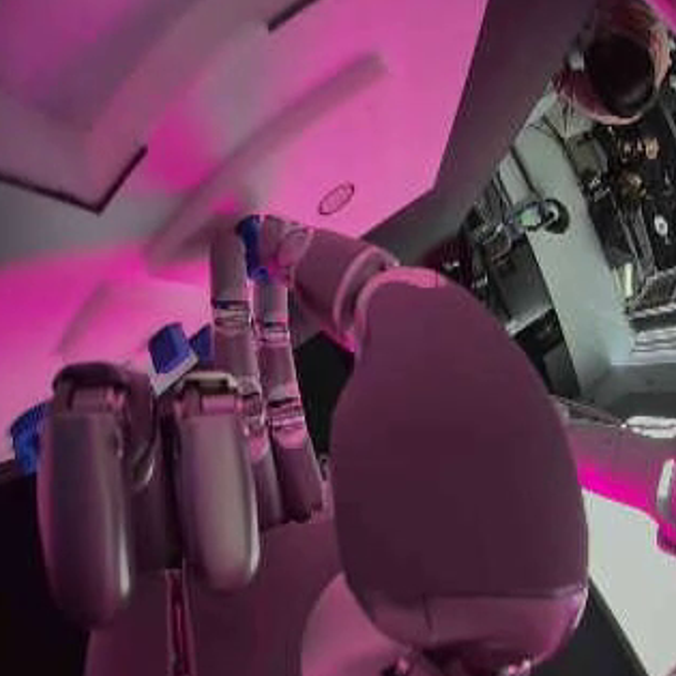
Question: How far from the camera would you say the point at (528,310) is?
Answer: 132.8cm

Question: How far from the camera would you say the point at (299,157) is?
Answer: 10.7cm

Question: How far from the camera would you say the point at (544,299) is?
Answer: 131.5cm

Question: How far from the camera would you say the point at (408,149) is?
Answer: 15.4cm

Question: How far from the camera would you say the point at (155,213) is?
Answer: 8.7cm

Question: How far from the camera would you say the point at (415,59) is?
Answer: 9.1cm

